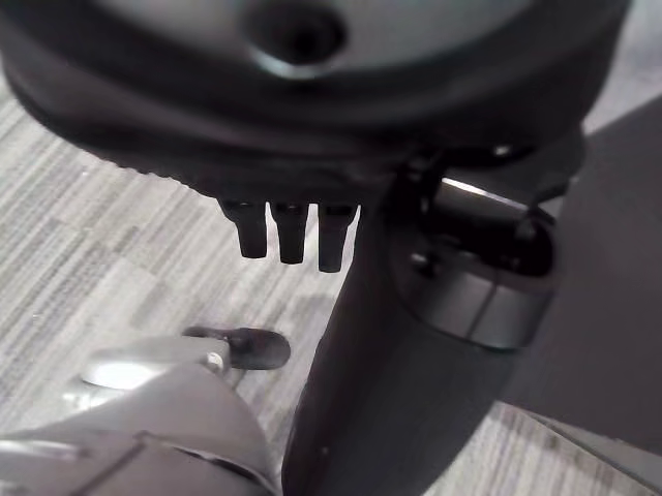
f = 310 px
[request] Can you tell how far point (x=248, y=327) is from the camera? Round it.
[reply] Maybe 22 inches.
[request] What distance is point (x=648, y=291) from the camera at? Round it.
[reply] I'd estimate 14 inches.
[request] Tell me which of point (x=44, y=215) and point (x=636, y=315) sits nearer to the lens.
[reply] Point (x=636, y=315) is closest.
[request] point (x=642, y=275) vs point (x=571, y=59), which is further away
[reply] Looks like point (x=642, y=275).
